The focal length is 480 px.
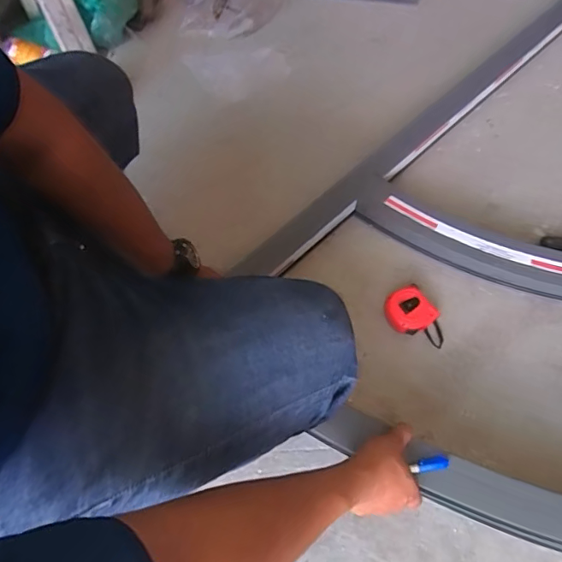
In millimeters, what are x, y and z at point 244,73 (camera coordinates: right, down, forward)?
(-83, -472, 1070)

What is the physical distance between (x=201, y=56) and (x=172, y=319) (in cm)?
83.8

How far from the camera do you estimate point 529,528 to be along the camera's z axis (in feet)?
1.960

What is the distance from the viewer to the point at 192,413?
16.67 inches

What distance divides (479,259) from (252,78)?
0.635 metres

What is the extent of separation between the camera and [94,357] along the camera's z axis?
42.0 cm

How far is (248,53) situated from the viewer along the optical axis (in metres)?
1.072

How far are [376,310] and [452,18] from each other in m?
0.912

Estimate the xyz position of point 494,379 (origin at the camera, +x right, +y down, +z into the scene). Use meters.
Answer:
(0.345, 0.157, 0.779)

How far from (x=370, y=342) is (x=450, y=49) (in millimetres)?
876

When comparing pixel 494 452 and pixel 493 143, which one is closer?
pixel 494 452

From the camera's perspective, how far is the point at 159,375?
0.424 metres

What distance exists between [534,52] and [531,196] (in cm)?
44.1

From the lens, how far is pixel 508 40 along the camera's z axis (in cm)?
118.2

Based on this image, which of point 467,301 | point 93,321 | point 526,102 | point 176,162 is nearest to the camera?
point 93,321

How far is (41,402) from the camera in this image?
1.333 ft

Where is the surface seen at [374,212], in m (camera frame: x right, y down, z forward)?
(0.174, -0.128, 0.883)

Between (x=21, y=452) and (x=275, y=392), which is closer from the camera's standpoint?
(x=21, y=452)

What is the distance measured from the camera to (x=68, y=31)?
854 mm

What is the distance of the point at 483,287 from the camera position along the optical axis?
0.832 m

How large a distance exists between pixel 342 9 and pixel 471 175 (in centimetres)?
61.2

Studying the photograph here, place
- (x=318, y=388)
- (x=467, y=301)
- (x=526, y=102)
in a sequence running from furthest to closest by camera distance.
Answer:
(x=526, y=102) > (x=467, y=301) > (x=318, y=388)
